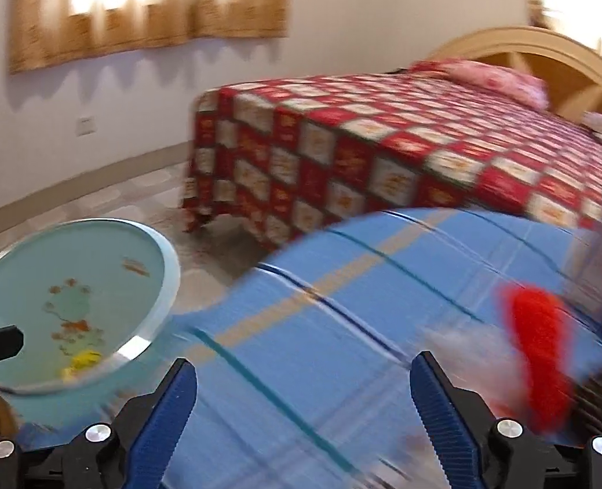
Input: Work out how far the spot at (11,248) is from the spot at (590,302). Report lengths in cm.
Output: About 59.2 centimetres apart.
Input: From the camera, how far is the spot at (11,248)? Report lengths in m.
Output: Around 0.286 metres.
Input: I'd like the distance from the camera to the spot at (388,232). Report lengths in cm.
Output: Close to 32.8 centimetres.
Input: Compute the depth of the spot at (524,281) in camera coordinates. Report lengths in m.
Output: It's roughly 0.294 metres from the lens.
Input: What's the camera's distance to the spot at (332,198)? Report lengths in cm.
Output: Its depth is about 78.9 centimetres.
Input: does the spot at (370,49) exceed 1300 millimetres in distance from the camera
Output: yes
